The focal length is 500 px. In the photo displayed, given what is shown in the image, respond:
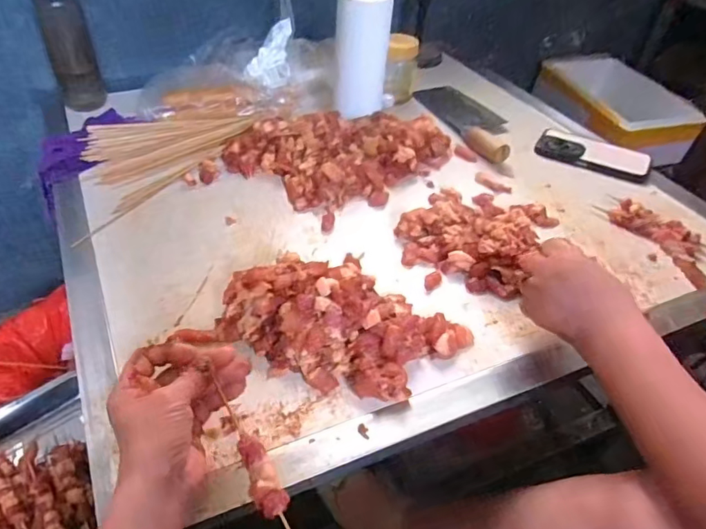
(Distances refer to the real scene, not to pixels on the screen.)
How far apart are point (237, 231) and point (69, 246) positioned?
211 millimetres

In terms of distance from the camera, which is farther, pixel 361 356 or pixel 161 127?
pixel 161 127

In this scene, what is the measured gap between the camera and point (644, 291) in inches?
25.19

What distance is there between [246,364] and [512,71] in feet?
3.92

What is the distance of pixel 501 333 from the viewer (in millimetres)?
562

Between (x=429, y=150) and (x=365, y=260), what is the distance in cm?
25.8

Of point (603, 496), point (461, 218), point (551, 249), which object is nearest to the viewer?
point (603, 496)

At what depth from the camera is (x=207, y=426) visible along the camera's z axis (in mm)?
442

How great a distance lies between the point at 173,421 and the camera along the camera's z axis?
1.130ft

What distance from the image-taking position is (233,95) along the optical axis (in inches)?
32.96

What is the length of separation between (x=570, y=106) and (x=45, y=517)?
1.36m

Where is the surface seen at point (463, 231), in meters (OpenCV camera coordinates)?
(0.137, -0.038, 0.653)

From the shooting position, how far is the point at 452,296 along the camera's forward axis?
1.958 feet

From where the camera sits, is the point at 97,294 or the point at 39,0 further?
the point at 39,0

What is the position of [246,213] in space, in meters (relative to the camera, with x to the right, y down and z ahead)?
(-0.149, -0.067, 0.690)

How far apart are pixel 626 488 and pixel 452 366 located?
0.18m

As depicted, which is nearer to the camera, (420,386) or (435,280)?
(420,386)

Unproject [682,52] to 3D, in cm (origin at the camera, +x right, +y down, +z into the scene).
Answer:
(79.3, -50.5, 134.7)

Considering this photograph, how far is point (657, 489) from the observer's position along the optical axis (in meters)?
0.41

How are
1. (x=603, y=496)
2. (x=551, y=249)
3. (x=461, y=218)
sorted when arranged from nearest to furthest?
(x=603, y=496) < (x=551, y=249) < (x=461, y=218)

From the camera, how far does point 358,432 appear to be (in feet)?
1.49

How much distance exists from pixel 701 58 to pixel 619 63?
172 millimetres

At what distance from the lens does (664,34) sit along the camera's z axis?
1365mm
